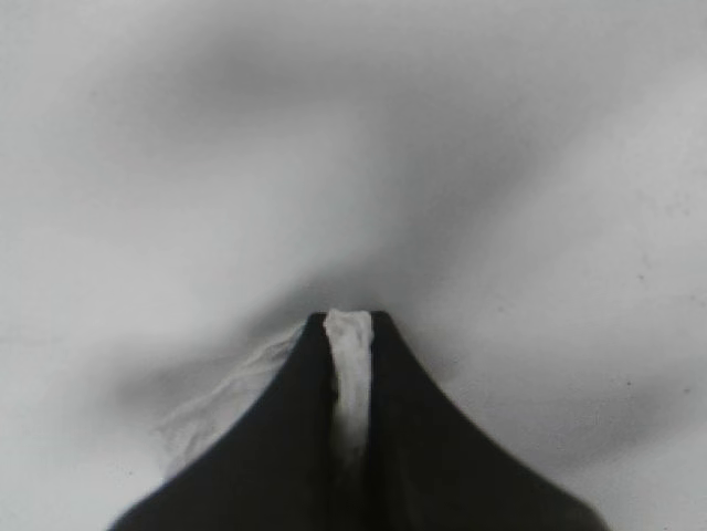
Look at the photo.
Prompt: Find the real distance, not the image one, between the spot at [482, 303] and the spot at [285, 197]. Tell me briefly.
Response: ~1.9in

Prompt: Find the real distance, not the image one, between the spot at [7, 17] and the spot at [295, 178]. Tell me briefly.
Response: ~2.3in

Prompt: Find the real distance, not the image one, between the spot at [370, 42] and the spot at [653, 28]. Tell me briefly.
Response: ~1.9in

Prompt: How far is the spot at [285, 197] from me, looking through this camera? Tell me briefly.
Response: 4.3in.

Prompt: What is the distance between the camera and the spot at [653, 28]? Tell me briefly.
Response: Roughly 3.7in from the viewpoint.

